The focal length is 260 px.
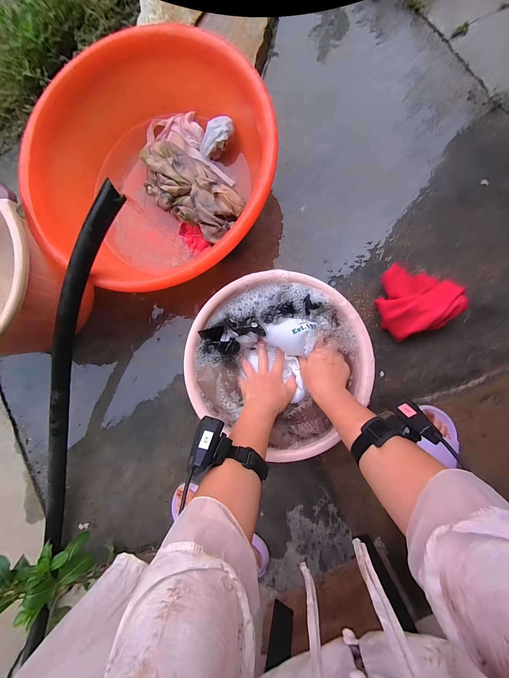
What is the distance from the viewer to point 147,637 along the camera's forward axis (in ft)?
0.614

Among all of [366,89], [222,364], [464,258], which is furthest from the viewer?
[366,89]

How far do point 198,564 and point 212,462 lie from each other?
109 mm

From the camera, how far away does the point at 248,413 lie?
423 mm

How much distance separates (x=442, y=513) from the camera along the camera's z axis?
0.774 feet

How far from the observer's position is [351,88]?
0.677 meters

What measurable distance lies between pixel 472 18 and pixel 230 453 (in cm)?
108.6

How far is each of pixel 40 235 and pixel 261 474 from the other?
63.5 cm

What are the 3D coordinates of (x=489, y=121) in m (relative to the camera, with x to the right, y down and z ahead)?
(0.535, -0.495, 0.598)

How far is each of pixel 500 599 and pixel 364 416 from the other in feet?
0.678

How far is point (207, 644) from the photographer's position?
186mm

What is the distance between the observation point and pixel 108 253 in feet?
2.204

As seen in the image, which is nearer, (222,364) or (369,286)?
(222,364)

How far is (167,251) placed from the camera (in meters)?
0.647

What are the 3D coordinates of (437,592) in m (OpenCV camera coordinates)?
(0.149, 0.207, 0.213)

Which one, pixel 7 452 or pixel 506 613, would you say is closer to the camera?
pixel 506 613

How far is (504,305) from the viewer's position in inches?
22.34

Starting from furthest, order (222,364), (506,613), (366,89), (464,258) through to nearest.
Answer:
(366,89) → (464,258) → (222,364) → (506,613)

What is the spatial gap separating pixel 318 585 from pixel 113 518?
1.643ft

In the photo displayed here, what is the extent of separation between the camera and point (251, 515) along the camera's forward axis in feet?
0.998

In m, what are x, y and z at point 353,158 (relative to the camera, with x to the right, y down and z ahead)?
(0.241, -0.440, 0.640)

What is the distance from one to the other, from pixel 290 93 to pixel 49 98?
1.852 ft

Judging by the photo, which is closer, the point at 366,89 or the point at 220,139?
the point at 220,139
